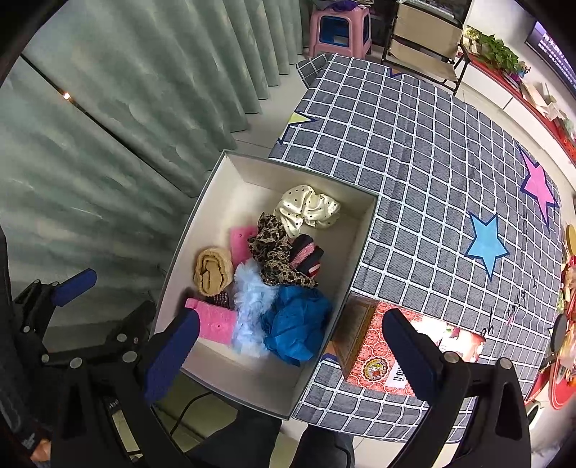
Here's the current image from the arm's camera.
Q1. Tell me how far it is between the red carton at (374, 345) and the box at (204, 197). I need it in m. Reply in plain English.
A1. Straight-line distance, the red carton at (374, 345) to the box at (204, 197): 0.249 m.

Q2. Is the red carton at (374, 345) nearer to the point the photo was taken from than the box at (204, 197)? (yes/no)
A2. yes

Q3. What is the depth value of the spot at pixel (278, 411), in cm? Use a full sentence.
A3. The camera sees the spot at pixel (278, 411) at a depth of 20.6 cm.

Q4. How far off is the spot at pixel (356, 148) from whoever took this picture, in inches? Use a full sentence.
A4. The range from the camera to the spot at pixel (356, 148) is 13.7 in.

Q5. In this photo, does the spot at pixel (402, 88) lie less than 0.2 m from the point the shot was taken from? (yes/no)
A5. no

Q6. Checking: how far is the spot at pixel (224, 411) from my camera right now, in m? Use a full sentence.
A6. The range from the camera to the spot at pixel (224, 411) is 0.631 m.

